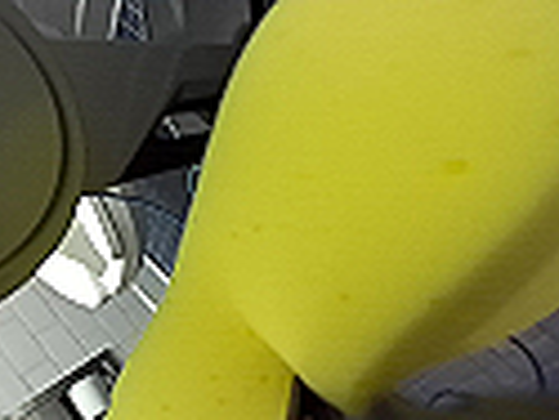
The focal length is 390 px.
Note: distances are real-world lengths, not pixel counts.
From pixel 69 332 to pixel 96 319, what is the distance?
7.7 cm

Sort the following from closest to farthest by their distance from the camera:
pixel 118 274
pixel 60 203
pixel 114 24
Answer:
pixel 60 203 → pixel 118 274 → pixel 114 24

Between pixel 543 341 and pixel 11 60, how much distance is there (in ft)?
2.874

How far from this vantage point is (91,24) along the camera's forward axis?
39.85 inches

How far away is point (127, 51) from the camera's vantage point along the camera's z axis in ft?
0.687

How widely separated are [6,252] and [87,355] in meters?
1.085

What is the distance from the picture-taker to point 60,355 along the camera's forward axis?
1.028 metres

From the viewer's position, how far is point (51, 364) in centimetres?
100.9

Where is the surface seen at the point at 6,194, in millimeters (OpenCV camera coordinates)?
(-97, -6, 134)

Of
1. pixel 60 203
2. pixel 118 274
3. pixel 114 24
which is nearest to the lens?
pixel 60 203

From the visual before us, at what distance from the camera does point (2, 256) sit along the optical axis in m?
0.135

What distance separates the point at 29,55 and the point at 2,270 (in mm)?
79

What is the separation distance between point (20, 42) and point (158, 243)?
107.5cm

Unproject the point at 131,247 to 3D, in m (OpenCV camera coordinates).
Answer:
(-0.268, 0.069, 0.696)

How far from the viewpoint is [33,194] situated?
0.141m

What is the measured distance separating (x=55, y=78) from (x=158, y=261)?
3.607 ft

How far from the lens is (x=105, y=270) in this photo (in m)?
0.736

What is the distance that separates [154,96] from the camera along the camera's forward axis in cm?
22.6

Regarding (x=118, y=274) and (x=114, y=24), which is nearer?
(x=118, y=274)

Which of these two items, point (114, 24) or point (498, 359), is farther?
point (114, 24)

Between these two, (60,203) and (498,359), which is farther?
(498,359)

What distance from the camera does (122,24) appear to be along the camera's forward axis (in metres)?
1.022

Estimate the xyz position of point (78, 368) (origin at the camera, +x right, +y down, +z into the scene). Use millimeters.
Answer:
(-540, 427, 1017)
